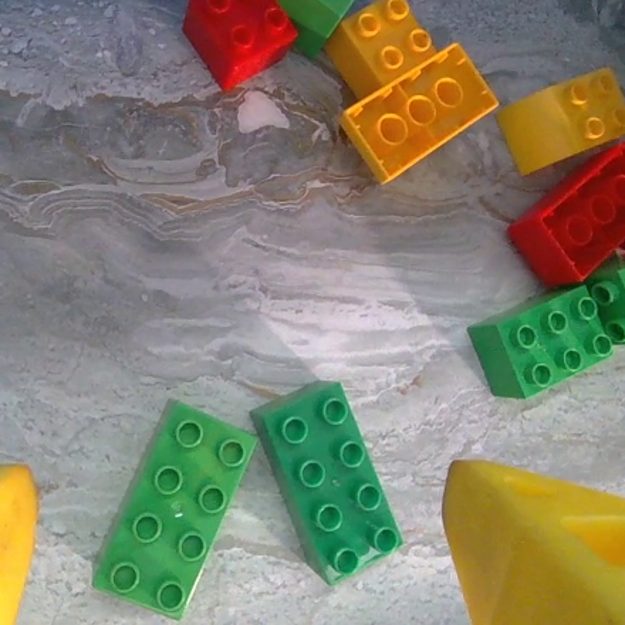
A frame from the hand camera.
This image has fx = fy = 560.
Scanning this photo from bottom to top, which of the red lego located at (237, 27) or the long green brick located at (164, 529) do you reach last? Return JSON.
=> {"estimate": "the red lego"}
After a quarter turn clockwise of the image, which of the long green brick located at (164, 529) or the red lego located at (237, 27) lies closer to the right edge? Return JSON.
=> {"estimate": "the red lego"}
